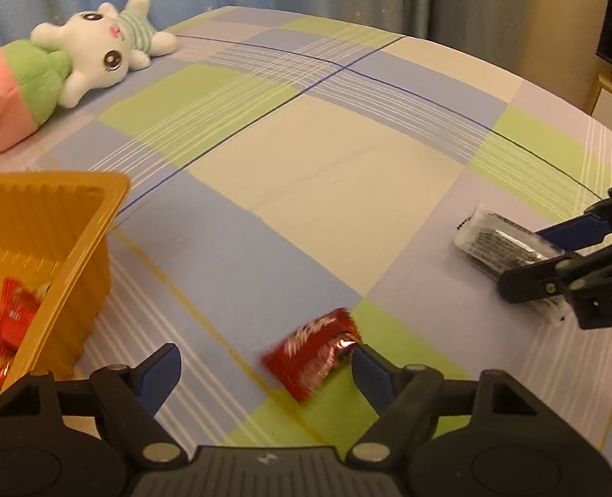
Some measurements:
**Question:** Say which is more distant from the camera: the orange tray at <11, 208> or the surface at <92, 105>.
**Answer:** Seen from the camera, of the orange tray at <11, 208> and the surface at <92, 105> the further one is the surface at <92, 105>.

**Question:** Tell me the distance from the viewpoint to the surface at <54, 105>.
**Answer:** The surface at <54, 105> appears at a camera distance of 33.5cm.

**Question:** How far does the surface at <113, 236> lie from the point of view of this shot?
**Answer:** In camera coordinates, the surface at <113, 236> has a depth of 22.7cm.

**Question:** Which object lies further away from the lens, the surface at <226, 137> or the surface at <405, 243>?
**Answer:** Between the surface at <226, 137> and the surface at <405, 243>, the one lying at greater depth is the surface at <226, 137>.

